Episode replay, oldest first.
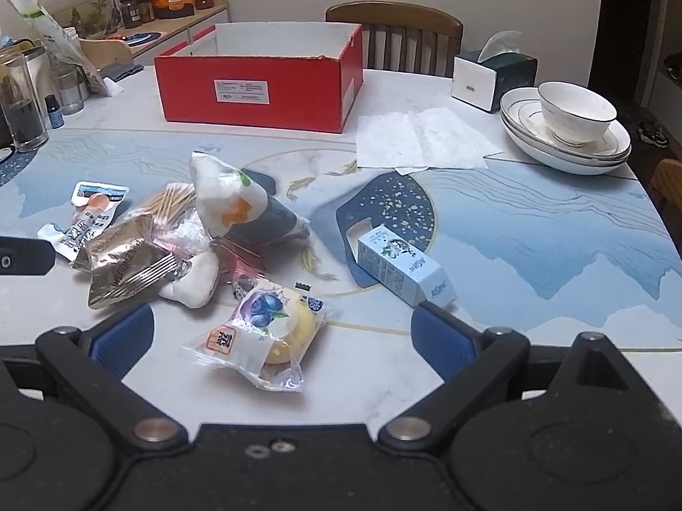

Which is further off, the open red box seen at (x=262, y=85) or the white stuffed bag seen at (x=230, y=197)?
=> The open red box
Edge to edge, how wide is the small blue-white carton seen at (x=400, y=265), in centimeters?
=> 4.2cm
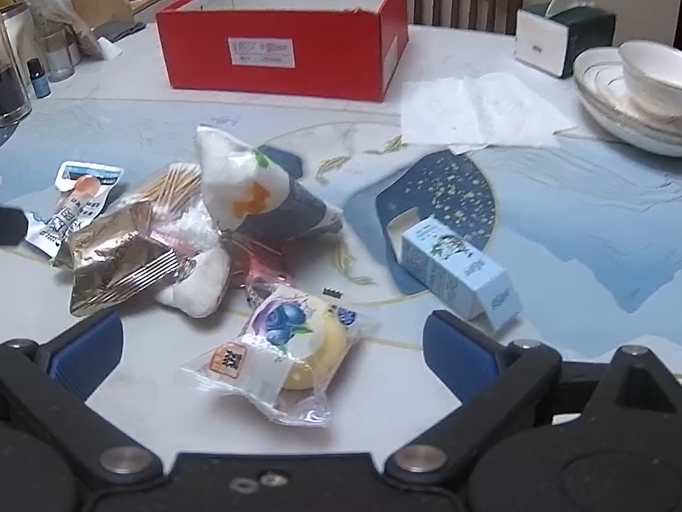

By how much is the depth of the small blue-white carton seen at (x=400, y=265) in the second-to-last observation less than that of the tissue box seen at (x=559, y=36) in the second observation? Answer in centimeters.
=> 20.4cm
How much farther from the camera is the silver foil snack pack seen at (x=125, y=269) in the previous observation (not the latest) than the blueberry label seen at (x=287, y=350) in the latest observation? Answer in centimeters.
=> 8.7cm
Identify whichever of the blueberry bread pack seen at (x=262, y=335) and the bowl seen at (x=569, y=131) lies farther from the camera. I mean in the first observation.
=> The bowl
